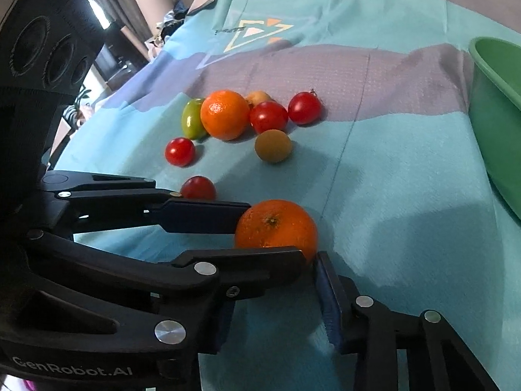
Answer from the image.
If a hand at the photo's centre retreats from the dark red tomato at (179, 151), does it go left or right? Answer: right
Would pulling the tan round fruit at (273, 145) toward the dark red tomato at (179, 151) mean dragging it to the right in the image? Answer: no
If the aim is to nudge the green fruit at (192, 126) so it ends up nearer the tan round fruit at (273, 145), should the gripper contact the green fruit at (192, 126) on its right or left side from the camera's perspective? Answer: left
